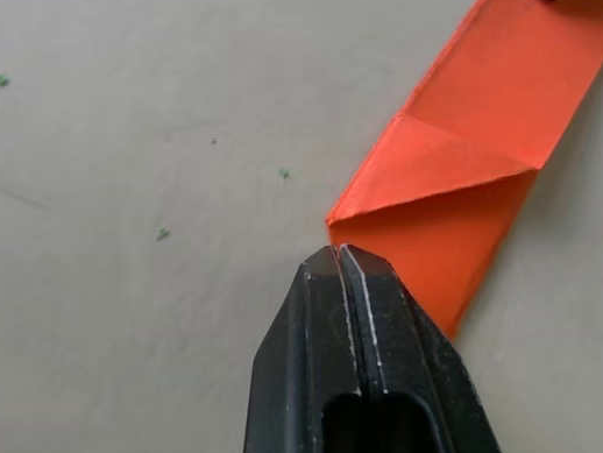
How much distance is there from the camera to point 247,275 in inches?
3.99

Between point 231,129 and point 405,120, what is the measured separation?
0.044 metres

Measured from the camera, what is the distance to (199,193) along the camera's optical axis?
0.109 m

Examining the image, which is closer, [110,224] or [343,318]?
[343,318]

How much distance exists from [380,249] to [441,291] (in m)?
0.017

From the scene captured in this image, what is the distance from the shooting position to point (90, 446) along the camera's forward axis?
89 millimetres

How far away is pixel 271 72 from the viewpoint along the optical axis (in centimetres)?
12.3

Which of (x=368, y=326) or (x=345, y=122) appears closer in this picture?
(x=368, y=326)

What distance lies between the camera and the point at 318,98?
12.0cm

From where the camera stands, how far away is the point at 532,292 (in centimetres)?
10.5

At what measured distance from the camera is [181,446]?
8.5 cm

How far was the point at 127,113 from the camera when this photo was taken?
11.6cm

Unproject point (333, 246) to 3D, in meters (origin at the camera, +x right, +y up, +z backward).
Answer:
(0.007, -0.004, -0.100)

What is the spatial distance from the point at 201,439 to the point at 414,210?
0.217ft

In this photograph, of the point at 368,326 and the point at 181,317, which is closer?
the point at 368,326

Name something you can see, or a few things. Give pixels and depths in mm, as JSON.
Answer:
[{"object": "paper", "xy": [477, 153], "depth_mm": 109}]

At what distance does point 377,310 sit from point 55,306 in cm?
7.1

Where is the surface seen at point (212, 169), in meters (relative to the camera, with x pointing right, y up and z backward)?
(-0.022, 0.014, -0.112)
